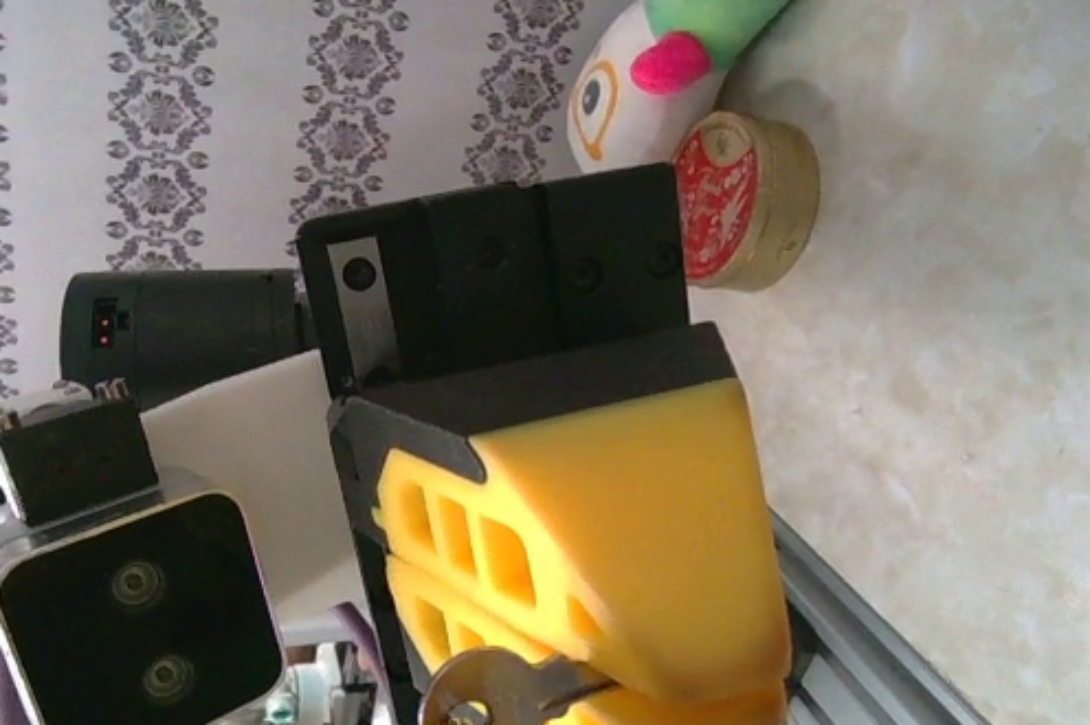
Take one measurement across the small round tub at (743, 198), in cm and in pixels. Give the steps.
Physical span: about 9.3 cm
Opposite edges: (747, 117), (747, 291)
Span in the image = 291 - 117 = 174 px
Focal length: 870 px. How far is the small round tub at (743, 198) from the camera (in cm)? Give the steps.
Distance = focal length * physical span / span in the image = 870 * 9.3 / 174 = 46.5 cm
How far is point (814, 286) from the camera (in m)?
0.462
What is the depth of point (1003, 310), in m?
0.357
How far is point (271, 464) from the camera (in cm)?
16.9
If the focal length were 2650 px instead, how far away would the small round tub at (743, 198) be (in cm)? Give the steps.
Distance = focal length * physical span / span in the image = 2650 * 9.3 / 174 = 141.6 cm
